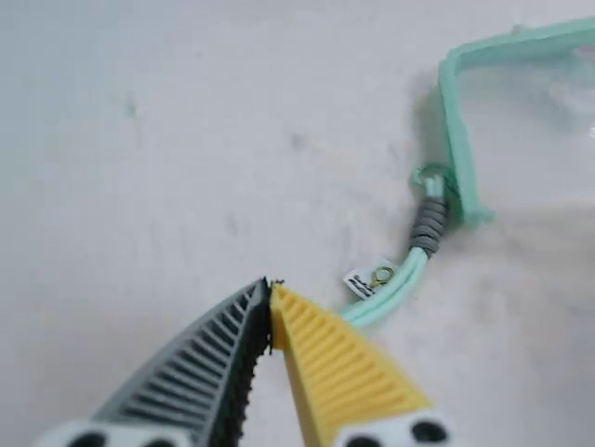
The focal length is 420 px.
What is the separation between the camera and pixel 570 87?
0.882ft

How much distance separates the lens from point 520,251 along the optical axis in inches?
8.96

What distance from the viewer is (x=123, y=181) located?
1.000 feet

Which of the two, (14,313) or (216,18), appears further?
(216,18)

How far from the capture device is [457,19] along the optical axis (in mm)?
316

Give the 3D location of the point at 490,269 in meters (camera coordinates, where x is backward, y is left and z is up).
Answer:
(-0.226, -0.104, -0.023)

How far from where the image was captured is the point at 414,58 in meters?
0.307

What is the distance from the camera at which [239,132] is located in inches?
12.10

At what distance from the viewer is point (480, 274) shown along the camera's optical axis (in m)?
0.226

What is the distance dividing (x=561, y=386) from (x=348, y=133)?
187 mm

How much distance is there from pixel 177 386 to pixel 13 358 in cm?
22.6

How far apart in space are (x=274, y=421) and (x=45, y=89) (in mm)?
343

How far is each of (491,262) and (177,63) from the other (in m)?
0.288

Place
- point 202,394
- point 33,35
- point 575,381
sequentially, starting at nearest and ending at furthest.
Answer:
1. point 202,394
2. point 575,381
3. point 33,35

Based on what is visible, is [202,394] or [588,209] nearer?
[202,394]

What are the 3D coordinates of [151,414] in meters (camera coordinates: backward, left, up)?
(-0.081, 0.028, -0.036)

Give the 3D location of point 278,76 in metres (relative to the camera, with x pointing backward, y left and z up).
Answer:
(-0.326, 0.014, 0.116)

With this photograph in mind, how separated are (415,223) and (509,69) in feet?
0.441

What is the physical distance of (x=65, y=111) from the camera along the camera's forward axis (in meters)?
0.353

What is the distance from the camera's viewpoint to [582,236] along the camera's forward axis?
0.226m

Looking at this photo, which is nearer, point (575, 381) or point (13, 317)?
point (575, 381)

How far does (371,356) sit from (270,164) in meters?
0.205

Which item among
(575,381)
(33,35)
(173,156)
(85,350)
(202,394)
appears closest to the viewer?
(202,394)
